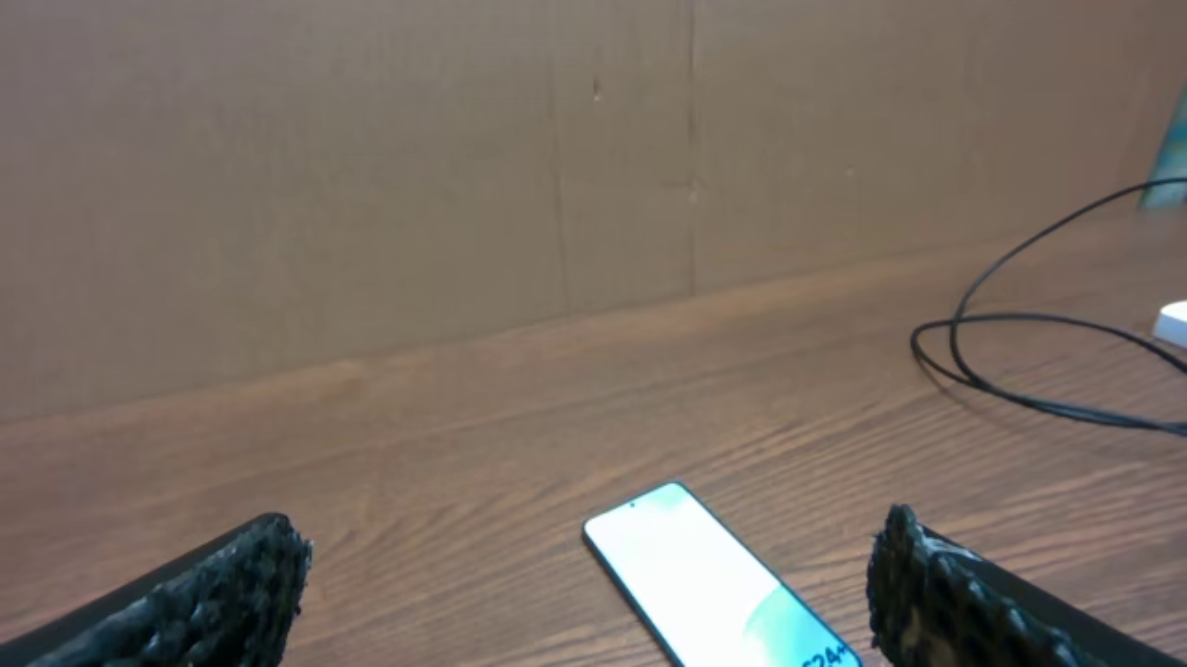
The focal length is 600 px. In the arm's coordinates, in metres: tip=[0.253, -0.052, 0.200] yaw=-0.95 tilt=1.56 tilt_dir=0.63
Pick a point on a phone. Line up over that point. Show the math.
Phone: at (724, 612)
Spot straight below the gripper: below the picture
Error right in the picture ≈ 0.058 m
Error up in the picture ≈ 0.149 m
Picture right, in the arm's axes = (cos(yaw), sin(yaw)) = (cos(-0.95), sin(-0.95)) = (0.582, -0.813)
Picture up, in the arm's axes = (-sin(yaw), cos(yaw)) = (0.813, 0.582)
Move = error right × picture right + error up × picture up = 0.058 × (0.582, -0.813) + 0.149 × (0.813, 0.582) = (0.155, 0.040) m
New position = tip + move = (0.253, -0.052) + (0.155, 0.040) = (0.408, -0.012) m
Length of the move = √(0.155² + 0.040²) = 0.160 m
Lined up already (within 0.02 m)? 0.160 ≥ 0.02, so no
